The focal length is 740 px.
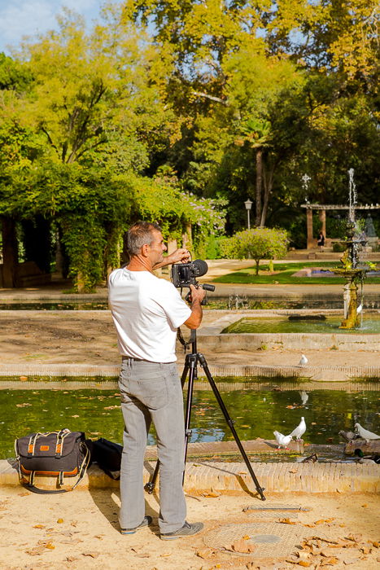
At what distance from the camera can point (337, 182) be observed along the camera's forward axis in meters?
49.1

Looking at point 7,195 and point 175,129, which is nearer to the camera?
point 7,195

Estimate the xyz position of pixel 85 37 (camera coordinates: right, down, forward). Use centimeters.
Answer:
(-451, -1064, 3188)

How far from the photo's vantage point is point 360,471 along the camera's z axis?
16.1 feet

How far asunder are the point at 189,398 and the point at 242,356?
6.75m

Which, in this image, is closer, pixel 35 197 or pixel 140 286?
pixel 140 286

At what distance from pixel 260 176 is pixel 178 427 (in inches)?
1632

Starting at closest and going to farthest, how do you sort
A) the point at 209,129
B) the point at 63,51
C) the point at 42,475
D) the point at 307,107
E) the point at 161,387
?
the point at 161,387 → the point at 42,475 → the point at 63,51 → the point at 307,107 → the point at 209,129

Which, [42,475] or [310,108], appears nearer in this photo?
[42,475]

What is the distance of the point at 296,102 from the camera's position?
1693 inches

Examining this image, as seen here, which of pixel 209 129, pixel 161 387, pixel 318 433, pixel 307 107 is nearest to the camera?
pixel 161 387

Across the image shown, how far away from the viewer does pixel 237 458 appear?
6000 mm

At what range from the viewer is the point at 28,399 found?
9.00 metres

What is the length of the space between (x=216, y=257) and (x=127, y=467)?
4071 cm

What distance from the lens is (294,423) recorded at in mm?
7664

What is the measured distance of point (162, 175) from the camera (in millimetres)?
46281

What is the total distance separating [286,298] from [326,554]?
17.3m

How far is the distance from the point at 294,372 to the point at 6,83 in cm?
2792

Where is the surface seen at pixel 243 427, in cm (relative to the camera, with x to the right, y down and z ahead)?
(55, 145, 755)

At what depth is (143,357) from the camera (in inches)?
165

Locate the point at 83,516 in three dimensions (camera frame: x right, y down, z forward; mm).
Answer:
(-651, 1414, 4531)

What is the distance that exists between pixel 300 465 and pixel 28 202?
2051 cm

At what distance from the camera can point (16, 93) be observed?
33.4 m
